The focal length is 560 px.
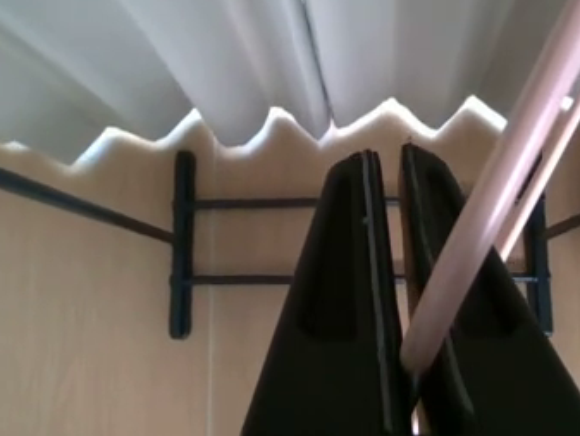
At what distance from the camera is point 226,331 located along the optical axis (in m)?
1.214

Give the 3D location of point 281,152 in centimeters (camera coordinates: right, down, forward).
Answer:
(-1.7, -14.8, 127.3)

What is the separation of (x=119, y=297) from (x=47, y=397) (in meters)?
0.247

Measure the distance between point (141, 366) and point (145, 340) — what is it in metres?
0.053

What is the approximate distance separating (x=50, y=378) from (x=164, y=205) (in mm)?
428

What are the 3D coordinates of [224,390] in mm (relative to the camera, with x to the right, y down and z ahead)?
(-131, 354, 1191)

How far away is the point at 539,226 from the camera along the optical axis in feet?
3.572

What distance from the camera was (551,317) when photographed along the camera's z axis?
1.066 m

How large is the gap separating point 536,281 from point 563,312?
86 millimetres

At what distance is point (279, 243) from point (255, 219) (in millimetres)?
77

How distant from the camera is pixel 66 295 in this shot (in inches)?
50.30

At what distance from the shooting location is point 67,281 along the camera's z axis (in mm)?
1283

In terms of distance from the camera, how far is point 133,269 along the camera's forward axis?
4.161 ft

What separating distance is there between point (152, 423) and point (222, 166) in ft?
1.832

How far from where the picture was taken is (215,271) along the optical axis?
4.074 ft

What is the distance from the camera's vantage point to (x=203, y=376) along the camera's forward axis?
47.33 inches

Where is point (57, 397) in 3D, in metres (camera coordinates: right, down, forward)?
(-0.480, 0.372, 1.235)

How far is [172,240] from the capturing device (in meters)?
1.200
